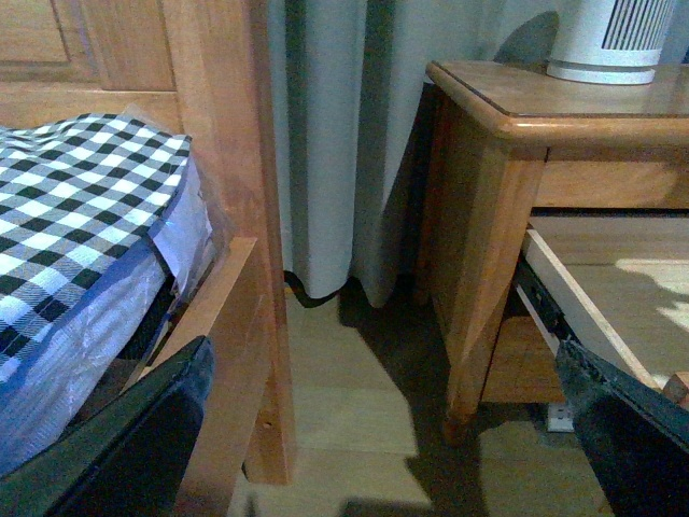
Q1. What lateral offset do the fingertips have to make up to be aligned with the checked cover at 75,204?
A1. Estimate: 16.0 centimeters left.

Q2. With 9.8 centimeters more along my pointing direction, would I still be short of the checked cover at 75,204? Yes or no?
A2. Yes

Q3. how far forward must the claw go to be level with the nightstand at 506,162
A3. Around 31.1 centimeters forward.

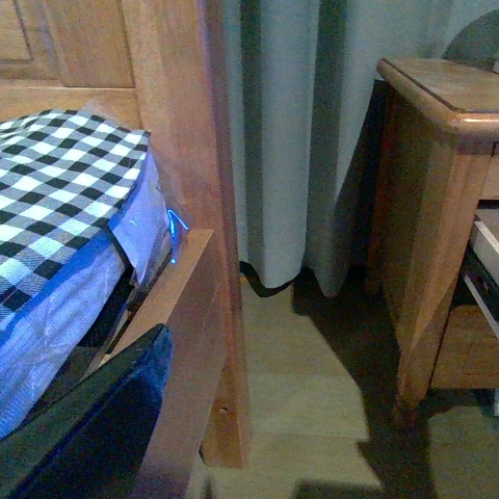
Q4. What lateral offset do the fingertips have to make up to be aligned with the checked blanket at 38,199?
A4. Estimate: 15.9 centimeters left.

Q5. With 8.3 centimeters more along my pointing direction, would I still be short of the checked blanket at 38,199? Yes or no?
A5. Yes

